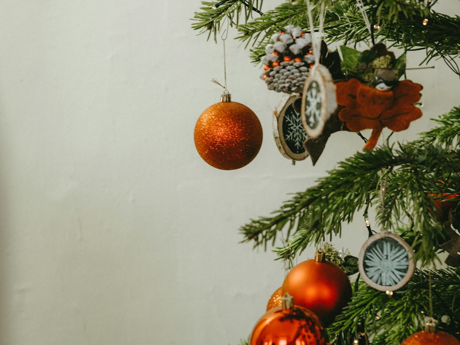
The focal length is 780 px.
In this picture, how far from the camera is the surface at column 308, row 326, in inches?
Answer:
24.9 inches
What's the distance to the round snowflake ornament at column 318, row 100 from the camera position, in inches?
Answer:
22.9 inches
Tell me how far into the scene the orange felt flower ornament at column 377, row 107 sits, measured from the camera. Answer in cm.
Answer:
61.6 centimeters
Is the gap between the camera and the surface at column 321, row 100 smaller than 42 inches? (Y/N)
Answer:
Y
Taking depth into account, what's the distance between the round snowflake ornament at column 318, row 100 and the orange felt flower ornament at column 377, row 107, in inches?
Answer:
2.4 inches
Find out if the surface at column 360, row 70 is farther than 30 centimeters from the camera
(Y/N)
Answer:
Y
